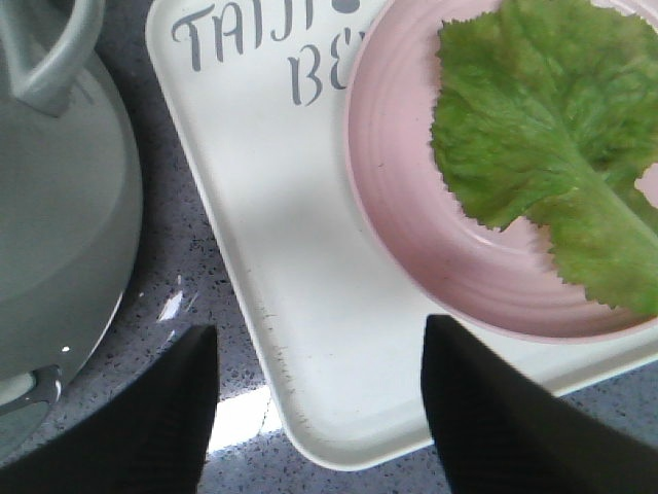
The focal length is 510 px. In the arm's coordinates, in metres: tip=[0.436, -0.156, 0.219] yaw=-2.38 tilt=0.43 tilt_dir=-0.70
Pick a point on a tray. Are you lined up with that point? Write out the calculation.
Tray: pixel (252, 72)
Spot straight below the gripper: (324, 296)
Error right in the picture ≈ -0.041 m
Error up in the picture ≈ 0.119 m
Picture right, in the arm's axes = (cos(yaw), sin(yaw)) = (cos(-2.38), sin(-2.38)) = (-0.724, -0.690)
Picture up, in the arm's axes = (-sin(yaw), cos(yaw)) = (0.690, -0.724)
Move = error right · picture right + error up · picture up = -0.041 · (-0.724, -0.690) + 0.119 · (0.690, -0.724) = (0.112, -0.058) m
Target = tip + move = (0.436, -0.156) + (0.112, -0.058) = (0.548, -0.214) m
Distance to move = √(0.112² + (-0.058)²) = 0.126 m
Lined up (within 0.02 m)? 0.126 ≥ 0.02, so no
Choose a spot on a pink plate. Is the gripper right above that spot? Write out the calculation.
Pink plate: pixel (495, 278)
Spot straight below the gripper: (324, 296)
Error right in the picture ≈ 0.087 m
Error up in the picture ≈ 0.011 m
Picture right, in the arm's axes = (cos(yaw), sin(yaw)) = (cos(-2.38), sin(-2.38)) = (-0.724, -0.690)
Picture up, in the arm's axes = (-sin(yaw), cos(yaw)) = (0.690, -0.724)
Move = error right · picture right + error up · picture up = 0.087 · (-0.724, -0.690) + 0.011 · (0.690, -0.724) = (-0.055, -0.068) m
Target = tip + move = (0.436, -0.156) + (-0.055, -0.068) = (0.381, -0.224) m
Distance to move = √((-0.055)² + (-0.068)²) = 0.087 m
Lined up (within 0.02 m)? 0.087 ≥ 0.02, so no
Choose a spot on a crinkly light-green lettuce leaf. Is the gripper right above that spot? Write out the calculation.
Crinkly light-green lettuce leaf: pixel (545, 128)
Spot straight below the gripper: (324, 296)
Error right in the picture ≈ 0.107 m
Error up in the picture ≈ 0.086 m
Picture right, in the arm's axes = (cos(yaw), sin(yaw)) = (cos(-2.38), sin(-2.38)) = (-0.724, -0.690)
Picture up, in the arm's axes = (-sin(yaw), cos(yaw)) = (0.690, -0.724)
Move = error right · picture right + error up · picture up = 0.107 · (-0.724, -0.690) + 0.086 · (0.690, -0.724) = (-0.018, -0.136) m
Target = tip + move = (0.436, -0.156) + (-0.018, -0.136) = (0.418, -0.292) m
Distance to move = √((-0.018)² + (-0.136)²) = 0.137 m
Lined up (within 0.02 m)? 0.137 ≥ 0.02, so no
